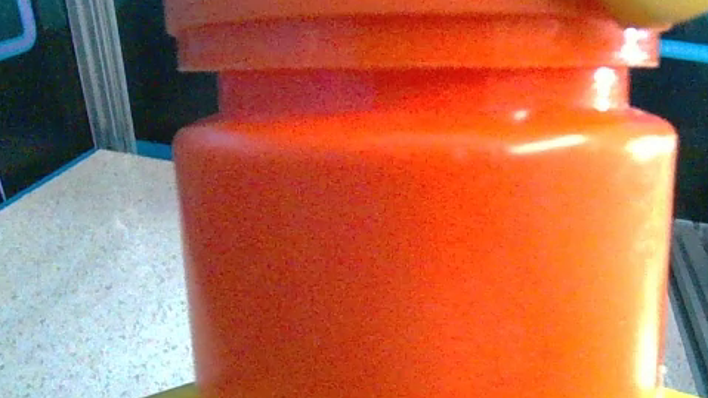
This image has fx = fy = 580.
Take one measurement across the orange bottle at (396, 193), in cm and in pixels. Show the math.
Actual size: about 4.3 cm
Edges: (181, 193), (670, 193)
Apparent size = 670 - 181 = 489 px
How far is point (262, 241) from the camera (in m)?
0.04
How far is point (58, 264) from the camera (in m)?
0.54
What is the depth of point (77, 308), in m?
0.49
